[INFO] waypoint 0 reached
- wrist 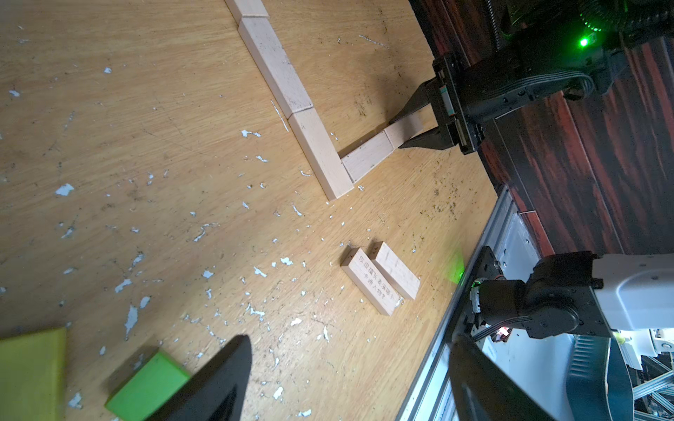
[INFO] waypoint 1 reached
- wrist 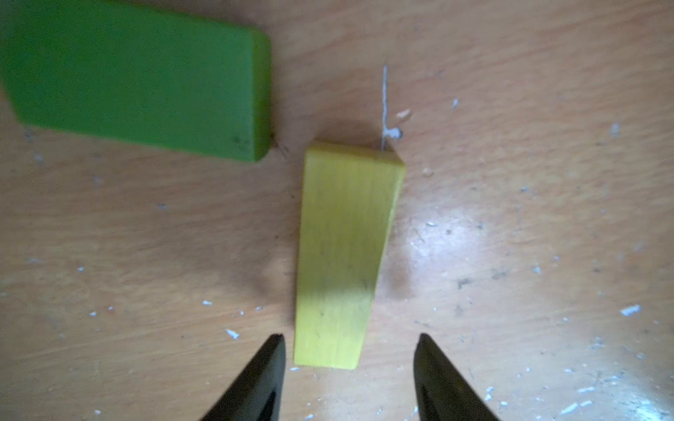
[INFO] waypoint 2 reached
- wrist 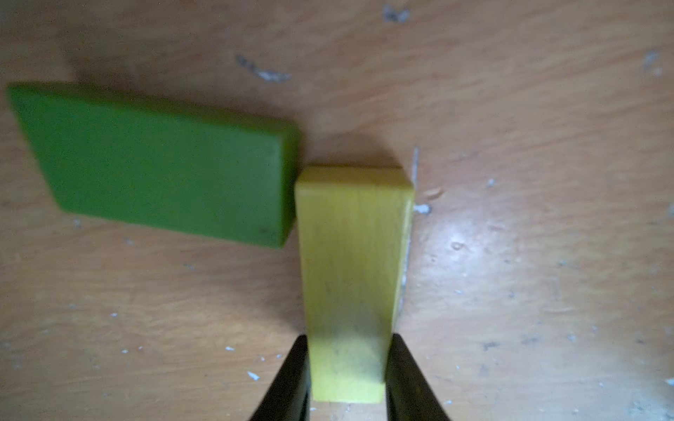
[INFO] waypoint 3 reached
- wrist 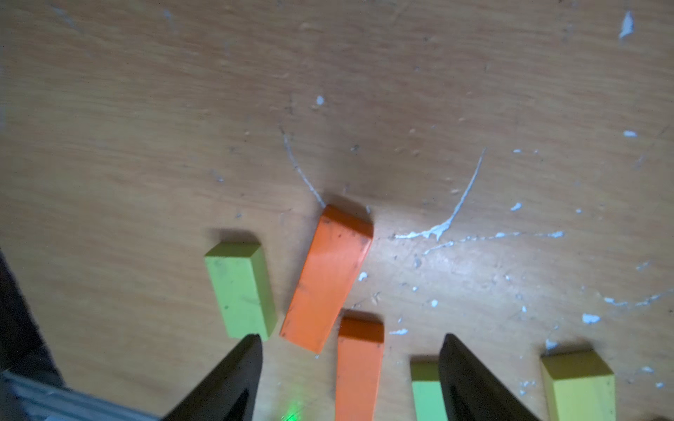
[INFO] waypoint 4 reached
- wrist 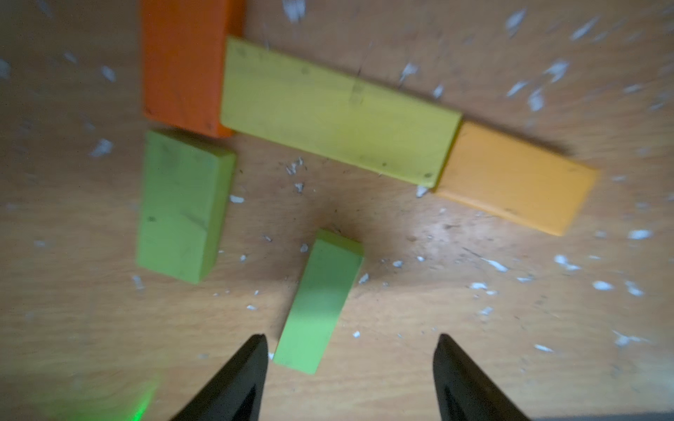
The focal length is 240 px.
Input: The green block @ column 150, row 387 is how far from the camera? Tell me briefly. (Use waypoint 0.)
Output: 0.135 m.
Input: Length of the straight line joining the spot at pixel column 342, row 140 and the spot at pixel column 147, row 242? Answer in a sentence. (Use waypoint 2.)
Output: I get 0.074 m.
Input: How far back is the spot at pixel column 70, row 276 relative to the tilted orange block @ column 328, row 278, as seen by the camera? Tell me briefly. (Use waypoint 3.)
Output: Something like 0.052 m.
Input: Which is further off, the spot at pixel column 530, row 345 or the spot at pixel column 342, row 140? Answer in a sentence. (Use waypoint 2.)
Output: My answer is the spot at pixel column 530, row 345.
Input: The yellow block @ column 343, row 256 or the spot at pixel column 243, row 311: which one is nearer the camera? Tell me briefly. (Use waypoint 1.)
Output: The yellow block @ column 343, row 256, it seems.
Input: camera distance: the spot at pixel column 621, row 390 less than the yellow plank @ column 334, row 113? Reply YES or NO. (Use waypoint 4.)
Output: NO.
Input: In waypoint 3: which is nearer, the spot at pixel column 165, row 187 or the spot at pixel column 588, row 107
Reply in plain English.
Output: The spot at pixel column 588, row 107, by the look of it.
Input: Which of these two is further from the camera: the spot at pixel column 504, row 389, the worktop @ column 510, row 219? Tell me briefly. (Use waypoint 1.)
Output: the spot at pixel column 504, row 389
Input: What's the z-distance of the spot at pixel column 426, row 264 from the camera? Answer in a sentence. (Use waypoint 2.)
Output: Its depth is about 0.079 m.
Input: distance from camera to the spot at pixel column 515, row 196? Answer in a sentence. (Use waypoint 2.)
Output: The spot at pixel column 515, row 196 sits about 0.067 m away.
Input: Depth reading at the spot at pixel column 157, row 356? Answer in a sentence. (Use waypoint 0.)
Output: That's 0.139 m.
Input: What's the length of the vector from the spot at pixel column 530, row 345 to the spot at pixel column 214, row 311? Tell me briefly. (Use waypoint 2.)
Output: Somewhere around 0.128 m.
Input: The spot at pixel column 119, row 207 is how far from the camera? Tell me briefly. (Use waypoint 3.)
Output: Around 0.150 m.
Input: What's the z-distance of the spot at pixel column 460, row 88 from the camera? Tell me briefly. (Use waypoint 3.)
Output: Around 0.101 m.
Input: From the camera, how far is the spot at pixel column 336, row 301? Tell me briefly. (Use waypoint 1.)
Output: Roughly 0.087 m from the viewpoint.
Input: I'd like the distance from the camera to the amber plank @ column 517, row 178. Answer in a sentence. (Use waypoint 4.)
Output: The amber plank @ column 517, row 178 sits about 0.095 m away.
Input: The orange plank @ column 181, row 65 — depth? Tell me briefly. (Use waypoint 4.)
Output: Estimated at 0.084 m.
